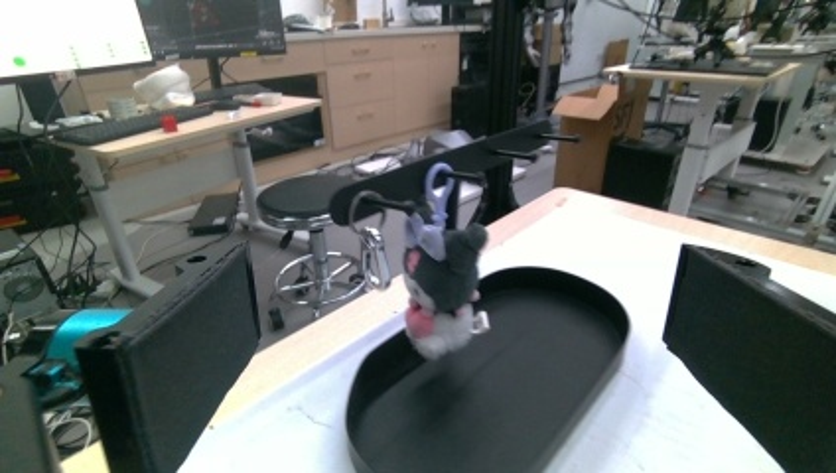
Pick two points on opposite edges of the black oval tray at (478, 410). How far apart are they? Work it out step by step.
Actual size ≈ 20.5 cm
Edge pixels: (359, 370), (614, 370)
Size in the image = 614 - 359 = 255 px
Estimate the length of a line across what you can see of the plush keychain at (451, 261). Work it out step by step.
Actual size ≈ 5.6 cm
Edge pixels: (405, 262), (478, 261)
Size in the image = sqrt((478 - 405)^2 + (262 - 261)^2) = 73 px
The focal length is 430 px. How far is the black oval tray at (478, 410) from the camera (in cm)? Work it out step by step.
Distance from the camera = focal length * actual size / size in the image = 430 * 20.5 / 255 = 34.6 cm
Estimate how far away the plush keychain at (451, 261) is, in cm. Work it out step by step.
Distance from the camera = focal length * actual size / size in the image = 430 * 5.6 / 73 = 33.0 cm
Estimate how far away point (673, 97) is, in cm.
385.2
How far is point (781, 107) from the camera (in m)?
2.65
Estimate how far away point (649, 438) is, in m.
0.32
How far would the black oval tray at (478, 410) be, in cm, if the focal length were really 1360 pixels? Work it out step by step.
Distance from the camera = focal length * actual size / size in the image = 1360 * 20.5 / 255 = 109.3 cm
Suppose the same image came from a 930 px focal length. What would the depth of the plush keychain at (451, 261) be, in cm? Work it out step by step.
Distance from the camera = focal length * actual size / size in the image = 930 * 5.6 / 73 = 71.3 cm
